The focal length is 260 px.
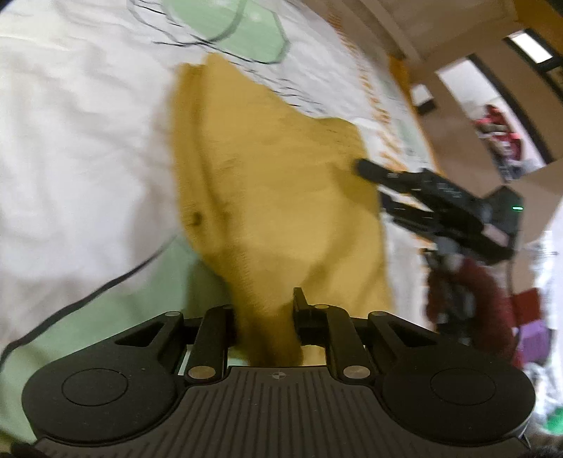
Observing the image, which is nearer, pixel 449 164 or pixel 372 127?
pixel 372 127

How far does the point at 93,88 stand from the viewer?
118mm

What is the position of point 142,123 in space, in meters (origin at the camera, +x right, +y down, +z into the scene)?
(-0.086, -0.072, 0.140)

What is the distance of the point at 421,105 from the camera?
1.015 meters

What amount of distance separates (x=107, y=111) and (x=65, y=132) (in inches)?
1.26

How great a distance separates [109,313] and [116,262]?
0.025 meters

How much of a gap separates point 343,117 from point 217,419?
0.406 m

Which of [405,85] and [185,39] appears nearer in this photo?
[185,39]

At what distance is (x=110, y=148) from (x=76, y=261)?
0.067 meters

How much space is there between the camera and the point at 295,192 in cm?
17.8

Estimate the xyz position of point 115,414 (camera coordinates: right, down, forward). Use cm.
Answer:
(-3.7, 4.1, 4.1)

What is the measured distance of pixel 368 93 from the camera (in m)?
0.540

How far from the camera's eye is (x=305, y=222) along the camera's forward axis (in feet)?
0.568

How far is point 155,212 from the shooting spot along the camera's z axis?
0.131 m

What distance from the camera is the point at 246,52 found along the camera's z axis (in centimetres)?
26.5

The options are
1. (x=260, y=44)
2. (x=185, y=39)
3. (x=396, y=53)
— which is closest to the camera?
(x=185, y=39)

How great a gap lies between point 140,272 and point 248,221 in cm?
6.6

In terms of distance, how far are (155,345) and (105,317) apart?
0.048 meters

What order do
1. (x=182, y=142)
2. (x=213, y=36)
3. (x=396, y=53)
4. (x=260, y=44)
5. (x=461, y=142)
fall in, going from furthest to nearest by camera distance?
(x=396, y=53) → (x=461, y=142) → (x=260, y=44) → (x=213, y=36) → (x=182, y=142)

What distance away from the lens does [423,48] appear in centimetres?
95.3

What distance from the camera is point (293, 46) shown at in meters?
0.358

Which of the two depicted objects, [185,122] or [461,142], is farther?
[461,142]

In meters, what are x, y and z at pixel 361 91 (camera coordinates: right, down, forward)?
(0.187, -0.324, 0.503)
